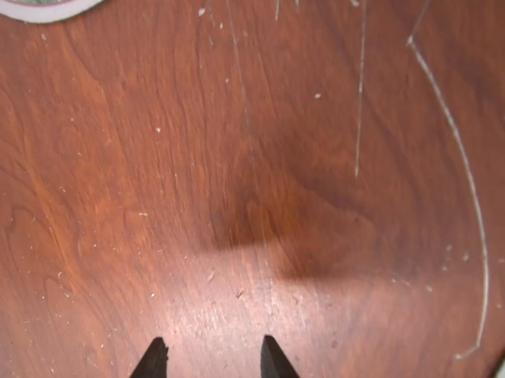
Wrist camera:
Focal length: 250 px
* **end effector move to the coaster @ [29, 3] (L/R, U/D, F/B) (centimeters; count right and down and forward as positive):** -8.7, -11.5, +8.1
